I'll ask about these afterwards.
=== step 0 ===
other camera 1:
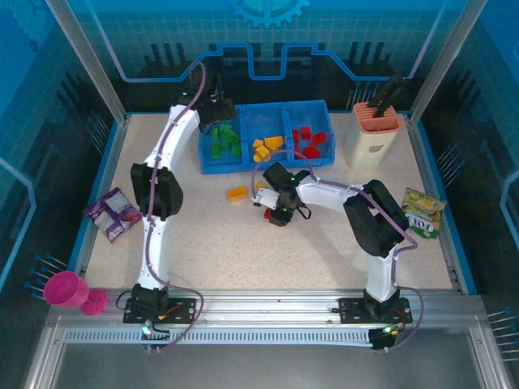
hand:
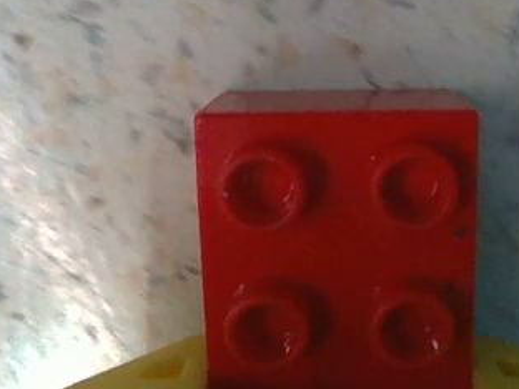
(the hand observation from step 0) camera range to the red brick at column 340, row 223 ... 74 mm
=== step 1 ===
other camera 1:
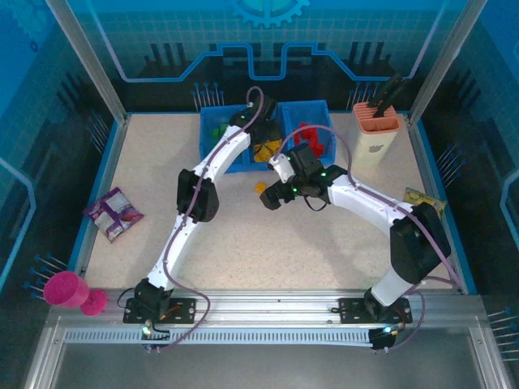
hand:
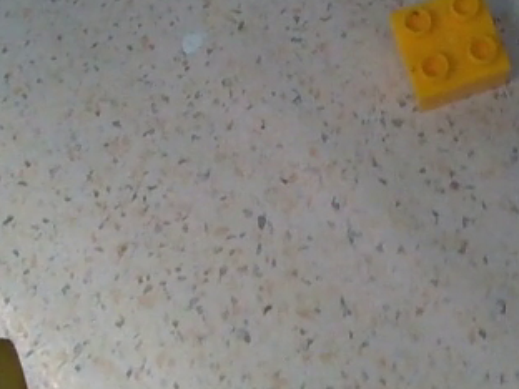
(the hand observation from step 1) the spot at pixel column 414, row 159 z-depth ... 219 mm
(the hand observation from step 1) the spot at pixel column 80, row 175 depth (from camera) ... 250 mm
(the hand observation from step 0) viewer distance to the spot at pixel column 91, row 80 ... 91 mm
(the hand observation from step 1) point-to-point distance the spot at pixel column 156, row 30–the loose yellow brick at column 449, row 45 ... 112 mm
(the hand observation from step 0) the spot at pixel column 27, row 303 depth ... 101 mm
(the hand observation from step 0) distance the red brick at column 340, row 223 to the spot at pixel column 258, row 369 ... 19 mm
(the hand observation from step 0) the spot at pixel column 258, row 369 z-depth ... 77 mm
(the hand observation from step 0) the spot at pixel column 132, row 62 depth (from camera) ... 90 mm
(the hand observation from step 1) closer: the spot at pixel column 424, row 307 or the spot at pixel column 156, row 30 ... The spot at pixel column 424, row 307
